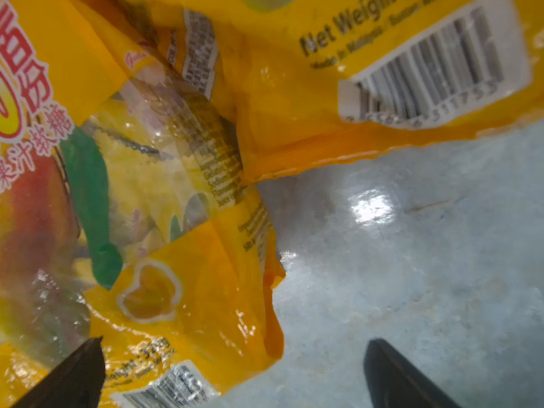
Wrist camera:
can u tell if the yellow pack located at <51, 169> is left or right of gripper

left

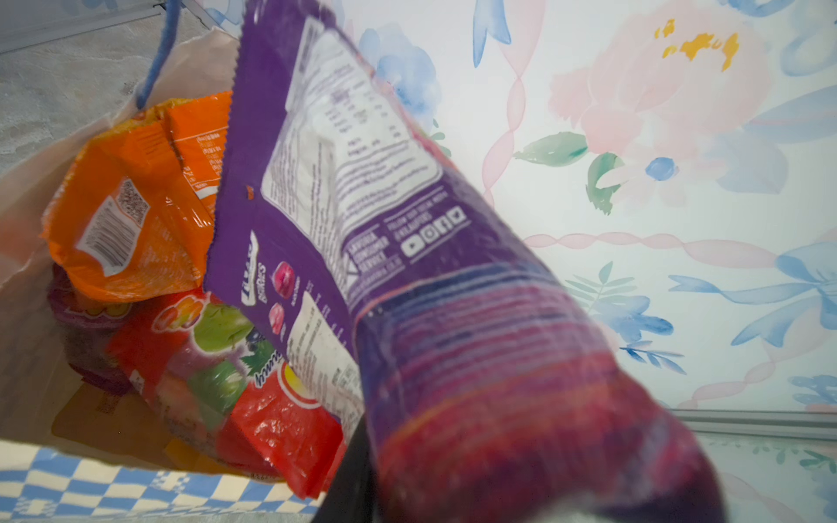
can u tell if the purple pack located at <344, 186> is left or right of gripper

left

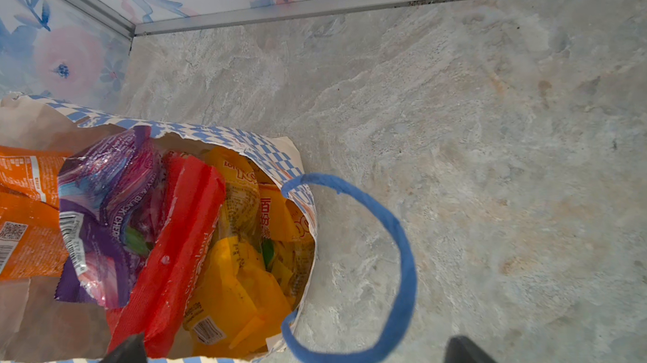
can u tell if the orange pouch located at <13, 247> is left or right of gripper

left

